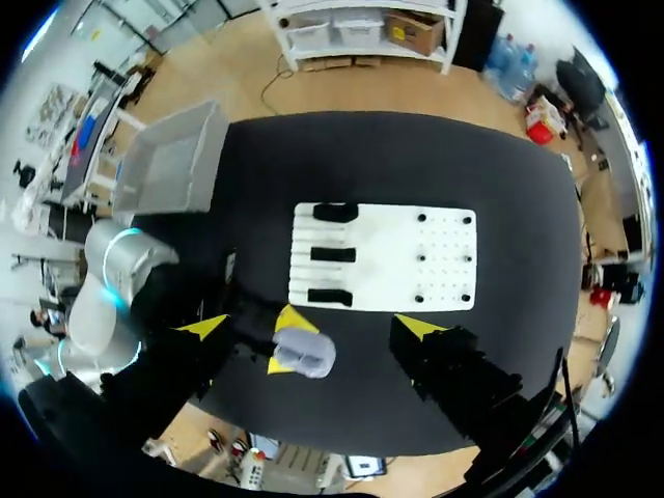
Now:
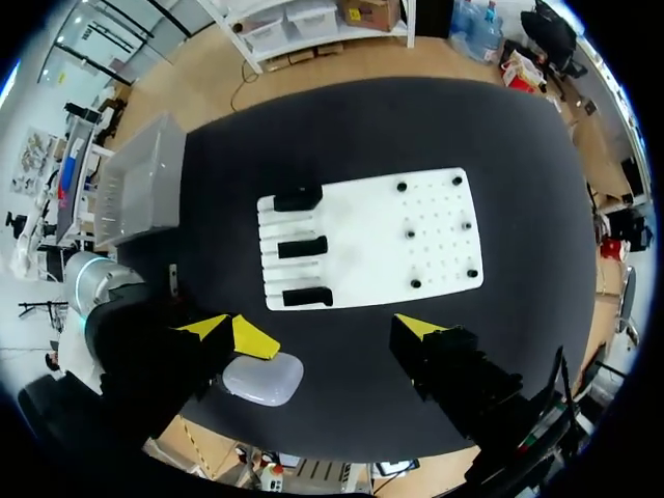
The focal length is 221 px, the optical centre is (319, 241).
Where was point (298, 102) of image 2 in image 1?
[343, 121]
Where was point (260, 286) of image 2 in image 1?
[286, 282]
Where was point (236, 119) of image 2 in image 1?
[279, 122]
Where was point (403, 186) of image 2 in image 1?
[423, 217]
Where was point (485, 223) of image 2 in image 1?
[484, 258]
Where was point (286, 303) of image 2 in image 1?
[310, 299]
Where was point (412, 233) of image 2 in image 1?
[423, 257]
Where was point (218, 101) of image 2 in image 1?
[250, 90]
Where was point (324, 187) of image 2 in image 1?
[359, 206]
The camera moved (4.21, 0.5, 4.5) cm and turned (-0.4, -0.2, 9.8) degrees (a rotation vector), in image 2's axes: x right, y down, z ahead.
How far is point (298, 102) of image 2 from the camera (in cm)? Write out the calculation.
Same point in image 1: (343, 121)
Lens distortion: too large to triangulate
Depth by eye ≈ 31.4 cm
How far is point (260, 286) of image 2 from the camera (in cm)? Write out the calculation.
Same point in image 1: (286, 282)
Lens distortion: small
Corrected for the turn = (286, 282) rotated by (0.4, 0.2, -9.8) degrees = (294, 285)
Shift in x = 294 − 260 = 34 px
Pixels from centre = 294 − 319 = -25 px
Depth = (focal length × move right − pixels from centre × move ahead) / shift = (221 × 4.21 − (-25) × 4.5) / 34 = (930.41 − (-112.5)) / 34 = 1042.91 / 34 = 30.7 cm
